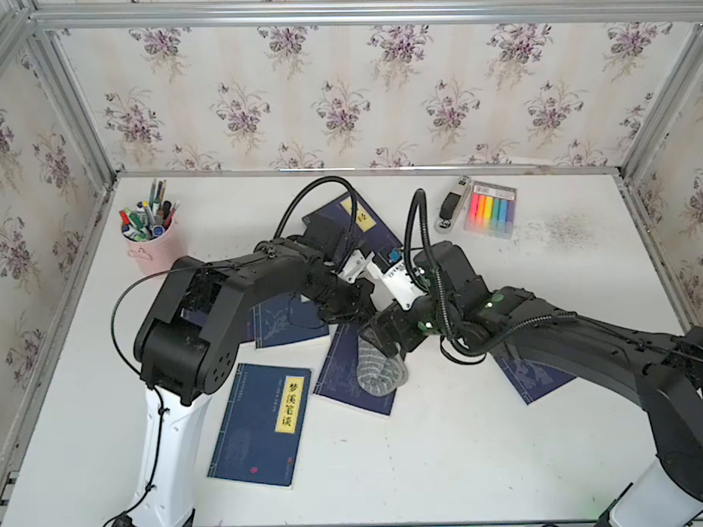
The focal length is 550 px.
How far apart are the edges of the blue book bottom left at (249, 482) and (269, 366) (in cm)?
17.9
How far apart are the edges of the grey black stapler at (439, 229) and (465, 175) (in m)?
0.135
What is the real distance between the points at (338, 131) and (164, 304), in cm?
70.6
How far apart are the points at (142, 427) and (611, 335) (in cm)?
50.6
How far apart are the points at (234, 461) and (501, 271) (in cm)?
60.8
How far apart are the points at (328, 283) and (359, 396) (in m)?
0.194
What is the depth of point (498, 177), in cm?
126.3
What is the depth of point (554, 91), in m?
1.146
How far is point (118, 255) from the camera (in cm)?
100.1
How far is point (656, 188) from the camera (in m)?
1.210
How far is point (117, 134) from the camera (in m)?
1.192
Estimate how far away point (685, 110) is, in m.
1.107
